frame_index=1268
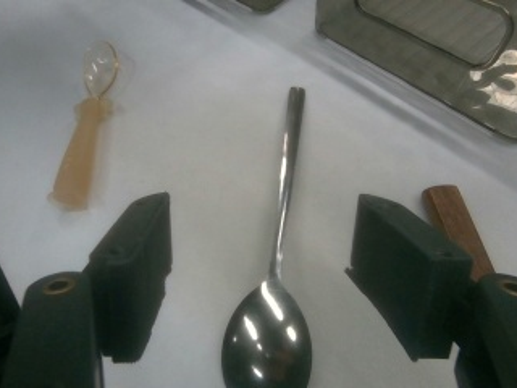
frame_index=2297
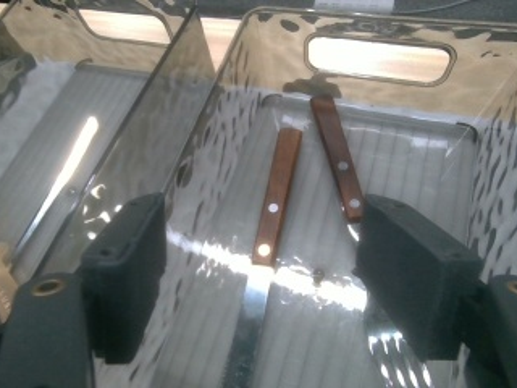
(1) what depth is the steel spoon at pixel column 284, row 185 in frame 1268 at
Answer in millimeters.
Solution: I'd estimate 194 millimeters.
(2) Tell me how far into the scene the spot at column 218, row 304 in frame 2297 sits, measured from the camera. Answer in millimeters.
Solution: Roughly 212 millimeters from the viewpoint.
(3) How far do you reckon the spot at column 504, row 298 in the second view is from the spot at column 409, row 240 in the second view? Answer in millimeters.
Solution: Somewhere around 20 millimeters.
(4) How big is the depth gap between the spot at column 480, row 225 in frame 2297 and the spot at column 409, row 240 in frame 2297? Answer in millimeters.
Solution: 118 millimeters more distance.
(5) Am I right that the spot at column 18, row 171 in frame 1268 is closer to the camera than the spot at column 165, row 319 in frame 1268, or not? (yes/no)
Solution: No.
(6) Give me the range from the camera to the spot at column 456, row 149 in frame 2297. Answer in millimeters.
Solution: Somewhere near 241 millimeters.
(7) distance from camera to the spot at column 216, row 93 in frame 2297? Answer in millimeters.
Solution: The spot at column 216, row 93 in frame 2297 sits about 194 millimeters away.
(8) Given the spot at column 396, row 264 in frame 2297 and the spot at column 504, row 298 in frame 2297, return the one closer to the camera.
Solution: The spot at column 504, row 298 in frame 2297 is closest.
